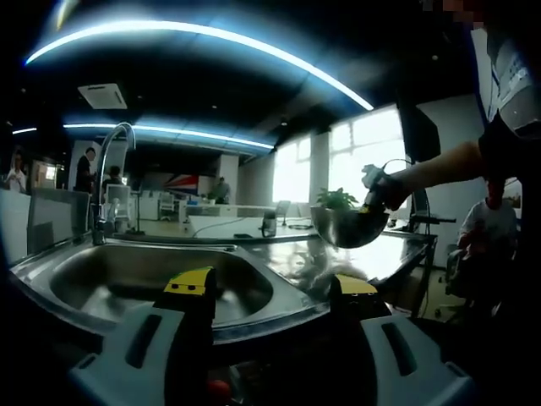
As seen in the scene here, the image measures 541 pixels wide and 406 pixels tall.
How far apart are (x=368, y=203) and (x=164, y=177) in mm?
5168

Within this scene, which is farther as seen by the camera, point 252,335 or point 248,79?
point 248,79

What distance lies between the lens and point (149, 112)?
2461mm

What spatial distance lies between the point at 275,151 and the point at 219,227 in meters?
3.834

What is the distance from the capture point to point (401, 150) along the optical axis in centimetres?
200.9

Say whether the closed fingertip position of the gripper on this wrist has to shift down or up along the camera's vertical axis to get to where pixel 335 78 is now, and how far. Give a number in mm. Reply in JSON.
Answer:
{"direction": "up", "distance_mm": 1594}

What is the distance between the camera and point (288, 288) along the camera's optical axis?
271mm

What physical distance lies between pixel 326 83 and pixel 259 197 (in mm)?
3275

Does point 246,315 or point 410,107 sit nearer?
point 246,315

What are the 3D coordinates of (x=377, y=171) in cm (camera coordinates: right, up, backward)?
(30.1, 9.0, -46.4)

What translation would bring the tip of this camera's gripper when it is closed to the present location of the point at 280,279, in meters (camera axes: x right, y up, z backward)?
(0.011, -0.092, -0.181)

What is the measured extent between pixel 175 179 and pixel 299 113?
370.8cm

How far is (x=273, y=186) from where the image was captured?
4.577m

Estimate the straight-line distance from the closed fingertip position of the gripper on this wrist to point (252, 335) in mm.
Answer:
78

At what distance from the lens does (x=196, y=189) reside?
4.704 metres

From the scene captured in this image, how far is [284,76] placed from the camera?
82.82 inches

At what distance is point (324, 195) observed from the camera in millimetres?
1494

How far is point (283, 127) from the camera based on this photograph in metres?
3.552

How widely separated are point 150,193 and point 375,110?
18.218ft

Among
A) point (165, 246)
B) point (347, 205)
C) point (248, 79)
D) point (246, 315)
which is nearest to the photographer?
point (246, 315)

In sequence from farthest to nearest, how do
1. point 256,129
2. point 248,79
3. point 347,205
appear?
point 256,129
point 248,79
point 347,205

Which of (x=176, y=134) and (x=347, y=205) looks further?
(x=176, y=134)

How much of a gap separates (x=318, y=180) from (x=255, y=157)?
220.6 cm

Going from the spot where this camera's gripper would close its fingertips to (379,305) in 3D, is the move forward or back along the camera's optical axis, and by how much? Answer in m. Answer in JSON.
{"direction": "back", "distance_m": 0.058}

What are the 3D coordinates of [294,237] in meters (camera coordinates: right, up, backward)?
(0.069, -0.130, -0.645)

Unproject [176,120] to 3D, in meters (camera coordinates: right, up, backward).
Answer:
(-2.015, 1.643, -2.956)

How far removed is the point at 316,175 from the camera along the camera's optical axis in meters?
3.461
